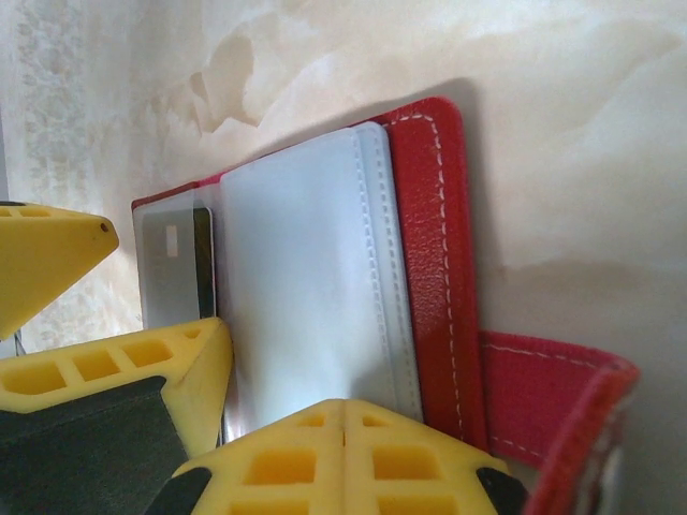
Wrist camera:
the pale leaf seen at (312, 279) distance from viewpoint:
9.8 centimeters
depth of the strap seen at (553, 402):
6.7 centimeters
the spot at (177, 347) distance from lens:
10.7 centimeters
